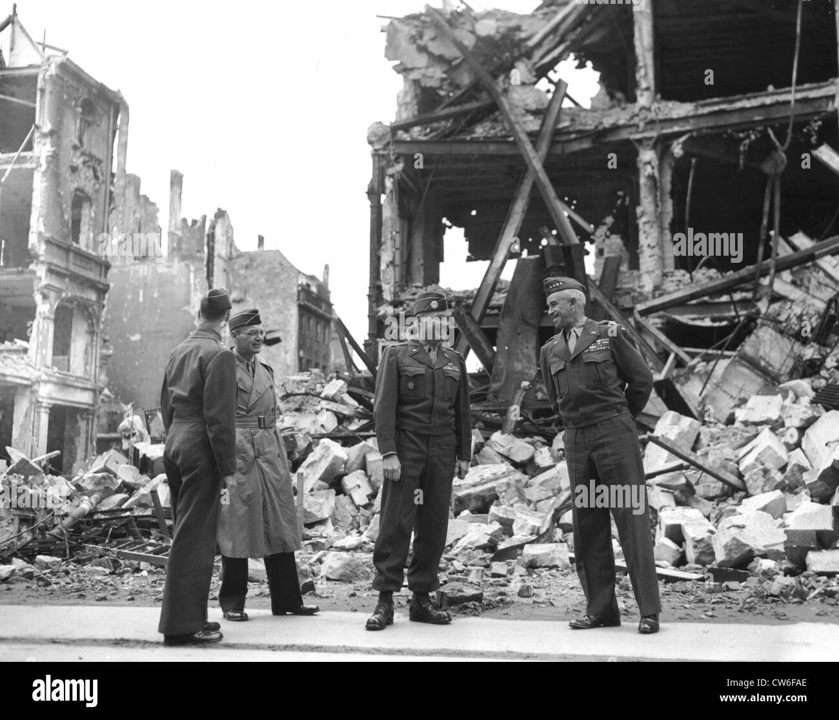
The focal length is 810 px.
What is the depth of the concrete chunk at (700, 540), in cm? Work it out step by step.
Opposite edges: (703, 519), (703, 566)
Real span ≈ 40.6 cm
Apparent span = 566 - 519 = 47 px
Depth = focal length · real span / apparent span = 810 · 40.6 / 47 = 699.7 cm
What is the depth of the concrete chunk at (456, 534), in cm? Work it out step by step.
Opposite edges: (450, 518), (450, 546)
Real span ≈ 27.9 cm
Apparent span = 546 - 518 = 28 px
Depth = focal length · real span / apparent span = 810 · 27.9 / 28 = 807.1 cm
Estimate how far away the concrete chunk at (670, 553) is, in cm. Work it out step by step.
Opposite edges: (664, 536), (664, 567)
Real span ≈ 26.6 cm
Apparent span = 567 - 536 = 31 px
Depth = focal length · real span / apparent span = 810 · 26.6 / 31 = 695.0 cm
